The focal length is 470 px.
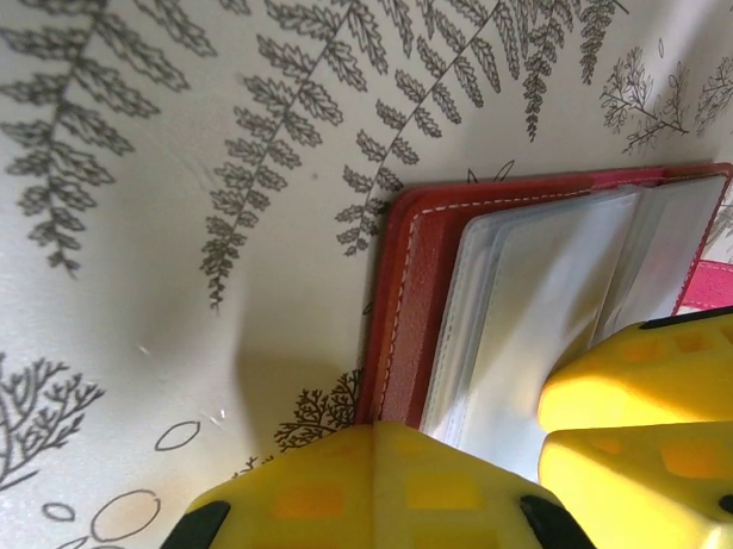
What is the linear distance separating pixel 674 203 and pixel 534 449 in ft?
0.279

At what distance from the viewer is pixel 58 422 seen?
55 mm

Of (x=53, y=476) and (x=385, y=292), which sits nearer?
(x=53, y=476)

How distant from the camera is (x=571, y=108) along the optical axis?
96 mm

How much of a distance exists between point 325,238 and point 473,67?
37mm

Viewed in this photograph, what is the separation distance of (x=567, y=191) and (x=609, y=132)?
0.077 feet

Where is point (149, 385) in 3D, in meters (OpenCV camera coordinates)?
(-0.029, 0.015, 0.060)

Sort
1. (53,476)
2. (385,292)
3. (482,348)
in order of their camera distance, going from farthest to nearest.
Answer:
(482,348) > (385,292) > (53,476)

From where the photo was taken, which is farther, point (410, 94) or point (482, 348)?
point (482, 348)

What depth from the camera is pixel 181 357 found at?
6.2 cm

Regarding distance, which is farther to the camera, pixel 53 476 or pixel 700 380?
pixel 700 380

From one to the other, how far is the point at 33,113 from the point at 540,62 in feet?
0.259

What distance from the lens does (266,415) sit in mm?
76

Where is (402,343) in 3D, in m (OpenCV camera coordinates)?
(0.006, 0.013, 0.084)

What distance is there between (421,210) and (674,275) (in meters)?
0.136

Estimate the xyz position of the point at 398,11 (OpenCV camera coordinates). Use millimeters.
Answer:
(4, -35, 62)

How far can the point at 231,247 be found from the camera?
6.0 cm

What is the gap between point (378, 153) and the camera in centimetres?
6.9

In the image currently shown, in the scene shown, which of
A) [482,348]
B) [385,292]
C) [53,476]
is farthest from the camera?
[482,348]

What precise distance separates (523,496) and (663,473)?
40 mm

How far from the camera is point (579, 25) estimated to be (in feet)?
0.287

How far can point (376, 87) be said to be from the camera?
0.064m

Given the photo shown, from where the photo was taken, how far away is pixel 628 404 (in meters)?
0.118
